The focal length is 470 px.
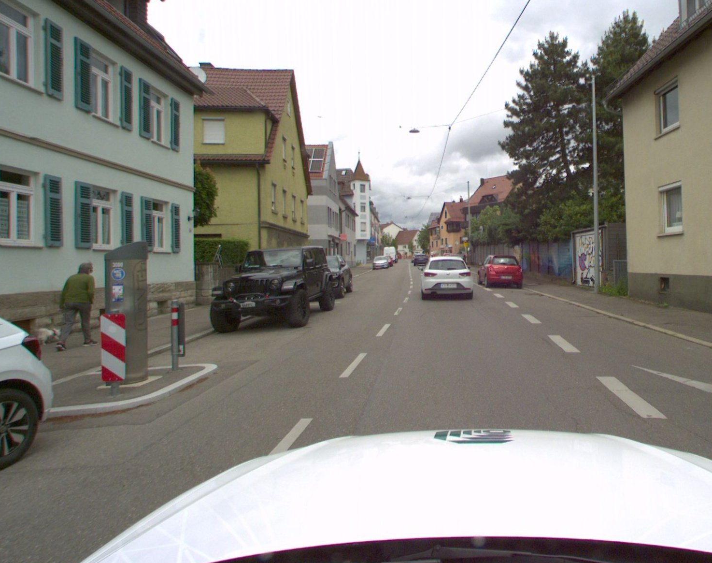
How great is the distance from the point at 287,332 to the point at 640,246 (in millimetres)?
10662

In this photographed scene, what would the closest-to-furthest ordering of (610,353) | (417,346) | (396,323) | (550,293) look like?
(610,353)
(417,346)
(396,323)
(550,293)

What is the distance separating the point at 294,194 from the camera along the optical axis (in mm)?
29621

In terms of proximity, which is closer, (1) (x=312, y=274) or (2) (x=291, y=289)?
(2) (x=291, y=289)

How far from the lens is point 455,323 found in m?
10.1

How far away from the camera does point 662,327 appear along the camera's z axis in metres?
8.63

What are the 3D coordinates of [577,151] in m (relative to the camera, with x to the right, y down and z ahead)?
(10.39, -5.96, 19.98)

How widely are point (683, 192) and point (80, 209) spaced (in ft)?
46.9

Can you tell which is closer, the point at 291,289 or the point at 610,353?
the point at 610,353

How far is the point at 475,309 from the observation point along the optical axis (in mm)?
12711

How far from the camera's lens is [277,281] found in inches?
443

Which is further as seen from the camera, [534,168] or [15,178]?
[534,168]

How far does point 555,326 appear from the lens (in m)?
9.25

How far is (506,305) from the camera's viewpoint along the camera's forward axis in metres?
13.1

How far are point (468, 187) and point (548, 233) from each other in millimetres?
31337

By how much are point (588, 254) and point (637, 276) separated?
4.57 m

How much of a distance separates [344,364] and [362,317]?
5203 millimetres

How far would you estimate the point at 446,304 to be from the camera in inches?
550

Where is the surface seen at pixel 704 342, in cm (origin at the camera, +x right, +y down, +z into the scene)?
(606, 110, 710)

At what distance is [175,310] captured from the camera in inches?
286

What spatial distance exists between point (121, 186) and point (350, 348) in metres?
8.07

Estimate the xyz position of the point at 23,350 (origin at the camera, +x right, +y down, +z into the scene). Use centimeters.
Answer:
(-269, 55, 479)

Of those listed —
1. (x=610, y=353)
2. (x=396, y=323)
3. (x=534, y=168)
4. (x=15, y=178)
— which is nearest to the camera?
(x=610, y=353)
